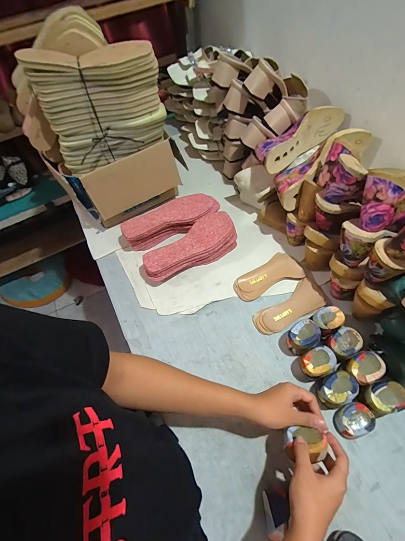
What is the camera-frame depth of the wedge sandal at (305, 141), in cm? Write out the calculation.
Edge pixels: (264, 164), (342, 109)
Actual size across the line of sight ≈ 22.8 cm
Apparent size = √((342 - 264)² + (164 - 109)²) = 95 px
Focal length ≈ 270 px
Depth = focal length · actual size / apparent size = 270 · 22.8 / 95 = 64.8 cm
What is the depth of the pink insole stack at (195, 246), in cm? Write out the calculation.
Edge pixels: (148, 277), (233, 223)
Actual size across the line of sight ≈ 25.3 cm
Apparent size = √((233 - 148)² + (277 - 223)²) = 101 px
Depth = focal length · actual size / apparent size = 270 · 25.3 / 101 = 67.6 cm
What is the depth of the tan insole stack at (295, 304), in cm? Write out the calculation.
Edge pixels: (258, 331), (320, 288)
Actual size across the line of sight ≈ 17.0 cm
Apparent size = √((320 - 258)² + (331 - 288)²) = 75 px
Depth = focal length · actual size / apparent size = 270 · 17.0 / 75 = 61.2 cm
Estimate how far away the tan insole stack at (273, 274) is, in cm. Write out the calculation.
Edge pixels: (234, 291), (298, 263)
Actual size across the line of sight ≈ 16.9 cm
Apparent size = √((298 - 234)² + (291 - 263)²) = 70 px
Depth = focal length · actual size / apparent size = 270 · 16.9 / 70 = 65.2 cm
